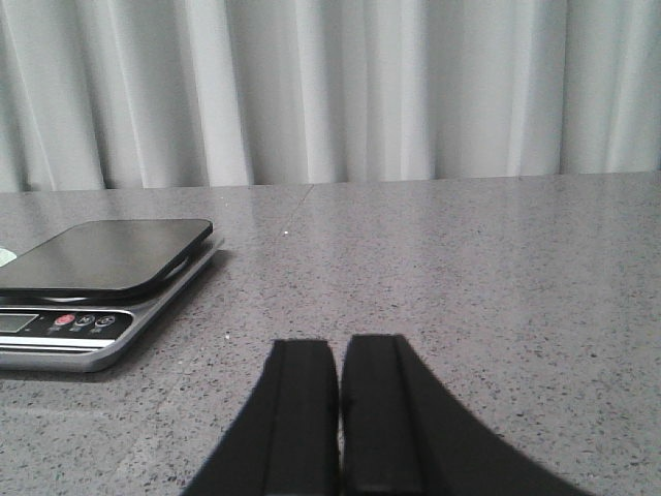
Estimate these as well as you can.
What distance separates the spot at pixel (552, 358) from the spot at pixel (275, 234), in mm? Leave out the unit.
308
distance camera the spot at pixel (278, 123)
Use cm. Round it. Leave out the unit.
73
